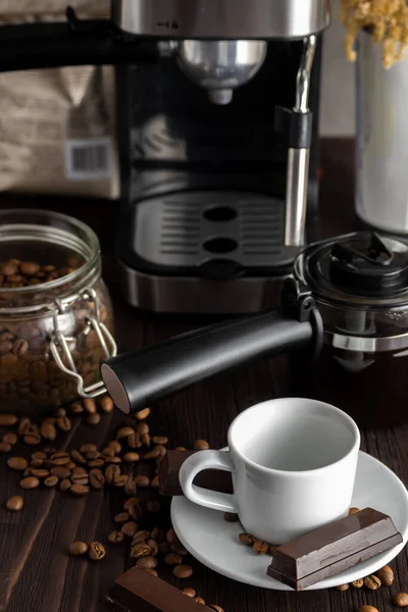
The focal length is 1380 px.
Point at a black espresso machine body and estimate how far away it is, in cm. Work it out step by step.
Pixel: (208, 186)
Edges: (190, 310), (269, 41)
Size in pixels = √((269 - 190)² + (310 - 41)²) = 280 px
Physical size ≈ 24.4 cm
Distance from the camera = focal length × physical size / size in pixels = 1380 × 24.4 / 280 = 120.3 cm
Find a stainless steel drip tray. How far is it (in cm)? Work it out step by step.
Pixel: (212, 230)
Edges: (137, 227), (282, 232)
Size in pixels = √((282 - 137)² + (232 - 227)²) = 145 px
Physical size ≈ 12.5 cm
Distance from the camera = focal length × physical size / size in pixels = 1380 × 12.5 / 145 = 119.0 cm
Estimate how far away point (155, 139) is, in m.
1.217
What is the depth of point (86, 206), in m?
1.350
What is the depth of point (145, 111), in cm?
119.7
